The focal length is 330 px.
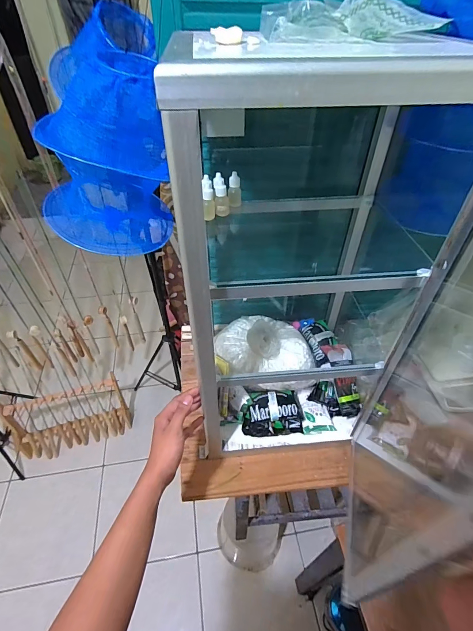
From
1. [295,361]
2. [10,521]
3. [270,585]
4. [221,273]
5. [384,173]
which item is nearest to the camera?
[384,173]

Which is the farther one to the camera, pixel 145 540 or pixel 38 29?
pixel 38 29

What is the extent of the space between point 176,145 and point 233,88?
63mm

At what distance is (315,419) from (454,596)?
0.43m

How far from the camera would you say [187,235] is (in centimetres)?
34.4

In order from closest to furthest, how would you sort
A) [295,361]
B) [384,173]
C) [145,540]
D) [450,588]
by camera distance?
[450,588]
[145,540]
[384,173]
[295,361]

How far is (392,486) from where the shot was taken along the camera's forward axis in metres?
0.64

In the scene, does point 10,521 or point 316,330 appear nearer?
point 316,330

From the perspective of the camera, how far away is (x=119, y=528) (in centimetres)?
43.4

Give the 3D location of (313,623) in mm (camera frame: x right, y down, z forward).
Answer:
(263, 1051, 1127)

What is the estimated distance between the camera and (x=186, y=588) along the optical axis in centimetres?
121.5

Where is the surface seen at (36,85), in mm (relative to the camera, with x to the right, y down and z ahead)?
(-442, -508, 728)

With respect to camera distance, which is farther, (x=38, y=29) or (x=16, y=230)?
(x=16, y=230)

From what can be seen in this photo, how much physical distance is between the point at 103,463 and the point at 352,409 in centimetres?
128.5

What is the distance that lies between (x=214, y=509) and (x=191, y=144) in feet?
4.56

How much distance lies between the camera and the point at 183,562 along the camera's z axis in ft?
4.13

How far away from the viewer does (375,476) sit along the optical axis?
0.66 meters

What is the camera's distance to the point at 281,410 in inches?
27.48

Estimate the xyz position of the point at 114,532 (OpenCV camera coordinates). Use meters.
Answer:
(-0.159, 0.284, 0.431)

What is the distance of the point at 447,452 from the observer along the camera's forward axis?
2.001 feet

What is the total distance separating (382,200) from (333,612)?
1.26 metres

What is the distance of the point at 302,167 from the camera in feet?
2.83

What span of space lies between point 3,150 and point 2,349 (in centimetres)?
74.5
